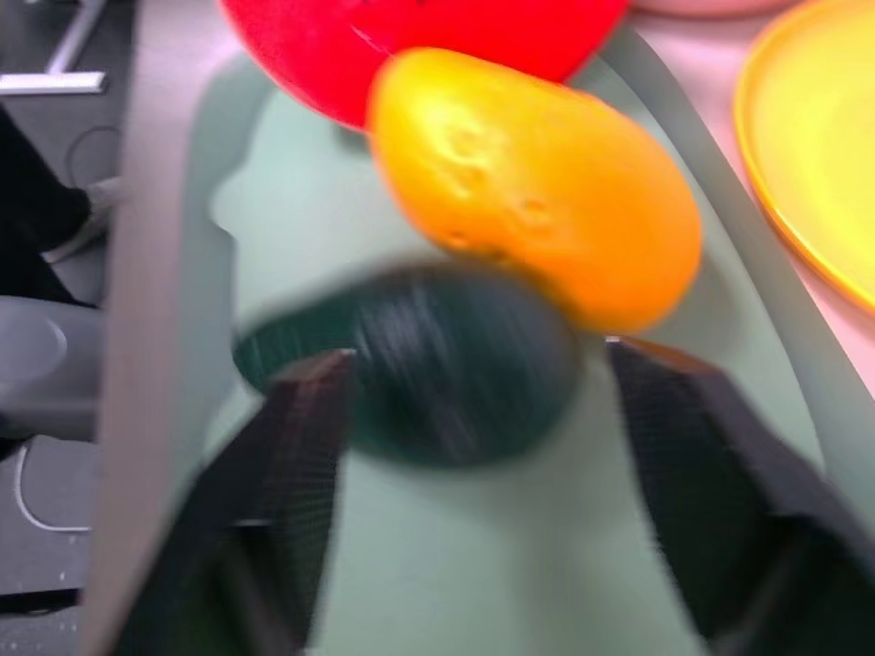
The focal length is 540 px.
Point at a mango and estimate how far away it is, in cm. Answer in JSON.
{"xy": [514, 170], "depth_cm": 14.1}
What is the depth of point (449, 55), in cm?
16.3
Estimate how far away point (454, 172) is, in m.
0.14
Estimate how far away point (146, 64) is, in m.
0.27
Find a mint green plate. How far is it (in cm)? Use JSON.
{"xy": [529, 556], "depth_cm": 14.3}
